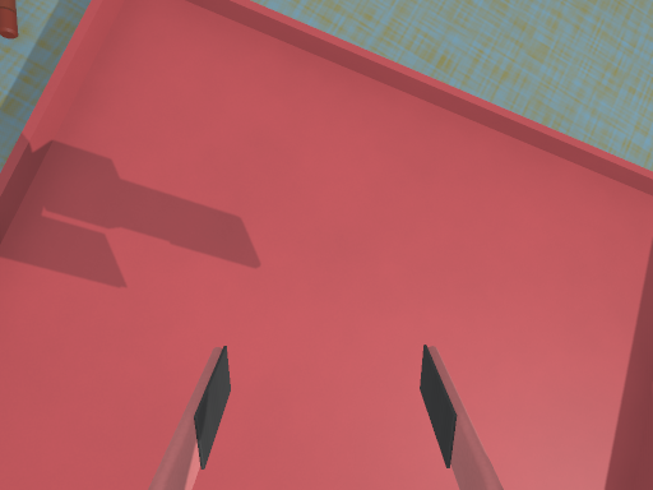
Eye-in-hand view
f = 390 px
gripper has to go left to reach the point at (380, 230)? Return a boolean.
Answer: false
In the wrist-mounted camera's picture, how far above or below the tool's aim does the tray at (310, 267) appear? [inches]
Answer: up: 0.4
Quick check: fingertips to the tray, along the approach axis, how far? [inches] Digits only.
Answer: 2.2
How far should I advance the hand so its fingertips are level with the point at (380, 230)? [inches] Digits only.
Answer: 2.7
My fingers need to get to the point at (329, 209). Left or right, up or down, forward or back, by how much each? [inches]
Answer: right: 0.1, up: 1.3 and forward: 2.8
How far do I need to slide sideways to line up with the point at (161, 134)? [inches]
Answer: left: 2.8
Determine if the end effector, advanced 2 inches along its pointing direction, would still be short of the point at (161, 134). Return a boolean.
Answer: true
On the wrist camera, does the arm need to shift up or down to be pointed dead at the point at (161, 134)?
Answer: up
